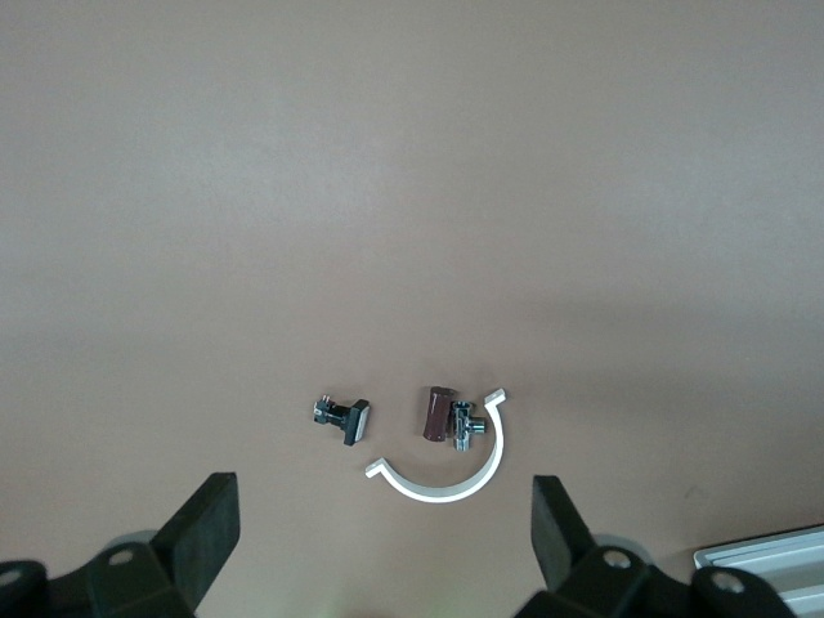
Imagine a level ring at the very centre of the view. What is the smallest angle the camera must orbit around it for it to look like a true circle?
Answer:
10 degrees.
